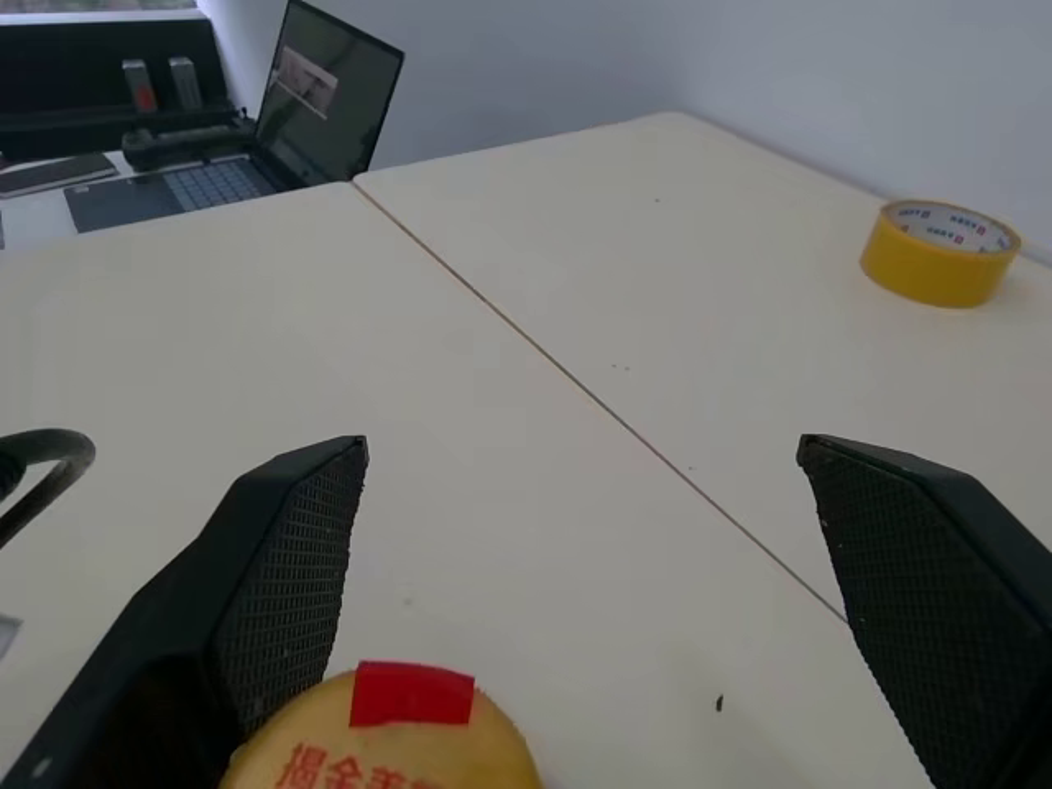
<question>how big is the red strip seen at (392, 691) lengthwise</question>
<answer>12 millimeters</answer>
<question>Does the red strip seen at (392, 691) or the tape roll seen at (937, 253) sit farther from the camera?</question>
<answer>the tape roll</answer>
